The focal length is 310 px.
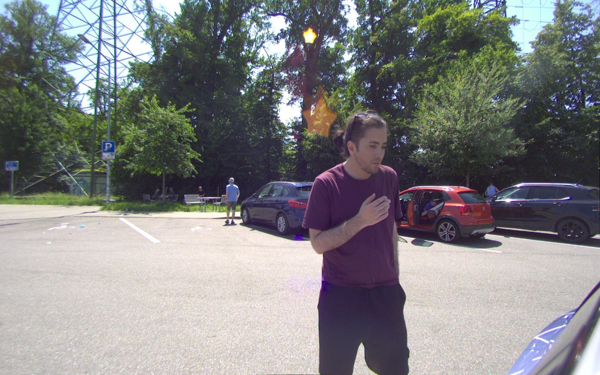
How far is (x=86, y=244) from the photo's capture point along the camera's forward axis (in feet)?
24.6

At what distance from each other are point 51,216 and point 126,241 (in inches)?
344

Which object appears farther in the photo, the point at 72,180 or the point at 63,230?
the point at 72,180

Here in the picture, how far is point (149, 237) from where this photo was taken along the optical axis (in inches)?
334

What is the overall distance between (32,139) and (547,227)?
35412 millimetres

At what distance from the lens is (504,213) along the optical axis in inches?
379

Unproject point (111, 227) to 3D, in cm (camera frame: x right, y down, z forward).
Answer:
(-633, 142, 1063)

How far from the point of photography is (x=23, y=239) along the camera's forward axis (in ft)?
26.4

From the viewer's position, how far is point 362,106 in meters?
1.54

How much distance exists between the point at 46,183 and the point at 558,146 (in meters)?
60.2

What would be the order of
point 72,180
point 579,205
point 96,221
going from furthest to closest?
point 72,180 > point 96,221 > point 579,205

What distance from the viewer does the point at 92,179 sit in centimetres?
3712

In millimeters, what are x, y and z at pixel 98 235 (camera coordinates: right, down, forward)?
(-5533, 1395, 8688)

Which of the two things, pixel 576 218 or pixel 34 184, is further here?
pixel 34 184

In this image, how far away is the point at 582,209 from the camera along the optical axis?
27.2ft

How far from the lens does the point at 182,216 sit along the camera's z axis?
45.3 ft

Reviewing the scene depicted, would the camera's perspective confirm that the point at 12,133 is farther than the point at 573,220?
Yes

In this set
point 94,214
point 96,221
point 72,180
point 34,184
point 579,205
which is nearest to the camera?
point 579,205

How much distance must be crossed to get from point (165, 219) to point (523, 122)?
76.1 ft

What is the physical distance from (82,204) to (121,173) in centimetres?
1036

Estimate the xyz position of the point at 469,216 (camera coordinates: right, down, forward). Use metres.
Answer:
(4.45, 0.80, 7.95)

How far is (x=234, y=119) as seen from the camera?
3024 centimetres

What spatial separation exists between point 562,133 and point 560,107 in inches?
121
